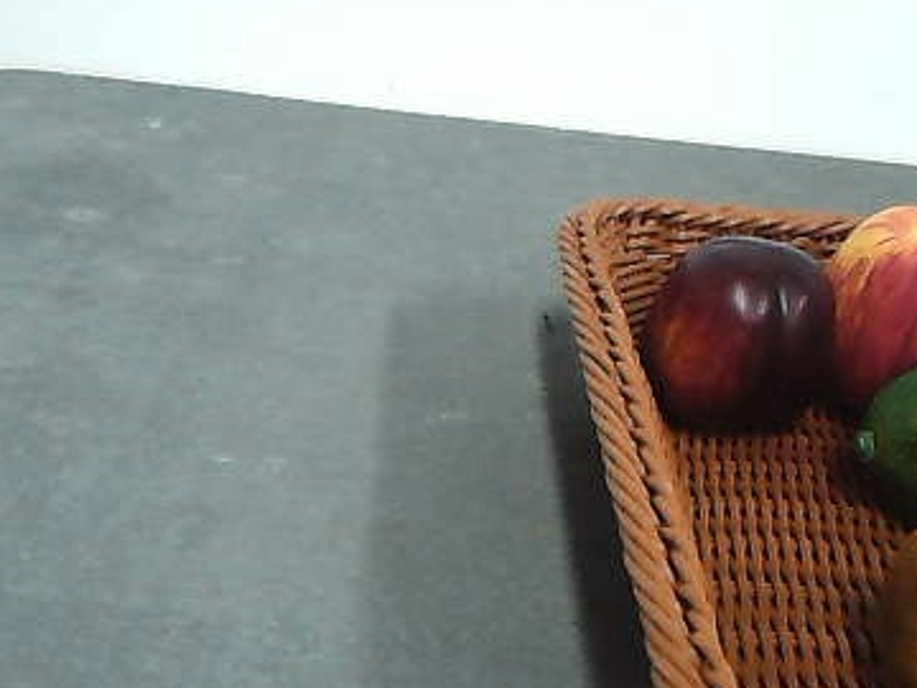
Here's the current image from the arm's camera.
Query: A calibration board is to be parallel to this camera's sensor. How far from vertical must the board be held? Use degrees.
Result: 27
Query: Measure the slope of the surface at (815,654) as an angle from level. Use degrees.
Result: 1
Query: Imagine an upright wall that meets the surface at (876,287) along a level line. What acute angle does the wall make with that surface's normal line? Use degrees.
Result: 61
